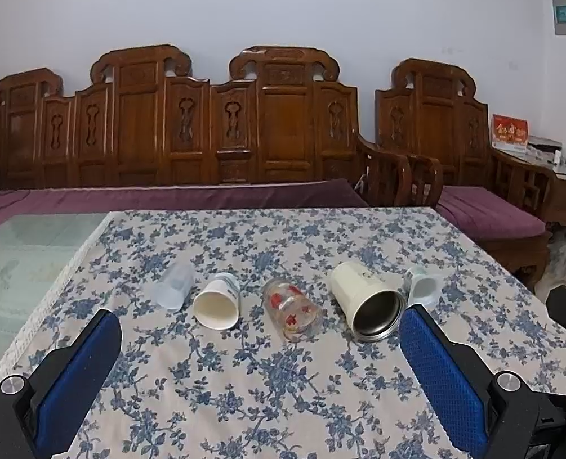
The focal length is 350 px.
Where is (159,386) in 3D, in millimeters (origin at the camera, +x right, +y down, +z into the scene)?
(-161, 211, 405)

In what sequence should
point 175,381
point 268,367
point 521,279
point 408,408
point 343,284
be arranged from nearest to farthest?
point 408,408, point 175,381, point 268,367, point 343,284, point 521,279

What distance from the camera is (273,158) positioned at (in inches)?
62.98

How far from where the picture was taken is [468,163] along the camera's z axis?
1.67 metres

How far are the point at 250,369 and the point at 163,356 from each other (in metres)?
0.13

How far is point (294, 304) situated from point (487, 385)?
16.85 inches

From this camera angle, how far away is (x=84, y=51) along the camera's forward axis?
139.7cm

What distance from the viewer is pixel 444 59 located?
1.57 meters

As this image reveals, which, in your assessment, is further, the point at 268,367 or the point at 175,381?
the point at 268,367

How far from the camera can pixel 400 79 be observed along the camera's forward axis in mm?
1581

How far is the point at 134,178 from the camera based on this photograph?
5.055ft

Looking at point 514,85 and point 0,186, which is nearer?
point 0,186

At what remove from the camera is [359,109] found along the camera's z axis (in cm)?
165.5

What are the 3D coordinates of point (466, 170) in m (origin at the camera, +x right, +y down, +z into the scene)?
(1.002, -0.310, 1.675)

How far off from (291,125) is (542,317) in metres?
1.34

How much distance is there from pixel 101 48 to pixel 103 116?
1.211ft

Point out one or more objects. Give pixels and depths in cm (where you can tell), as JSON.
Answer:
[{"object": "cream steel-lined tumbler", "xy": [366, 300]}, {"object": "carved wooden sofa", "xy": [172, 145], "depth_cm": 154.3}, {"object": "small pale cup", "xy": [424, 285], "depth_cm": 58.4}, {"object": "floral tablecloth", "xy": [262, 421], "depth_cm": 37.2}, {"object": "white paper cup", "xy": [217, 308], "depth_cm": 51.4}, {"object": "clear plastic cup", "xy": [172, 287]}]

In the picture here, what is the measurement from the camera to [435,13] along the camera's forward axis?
1472 millimetres
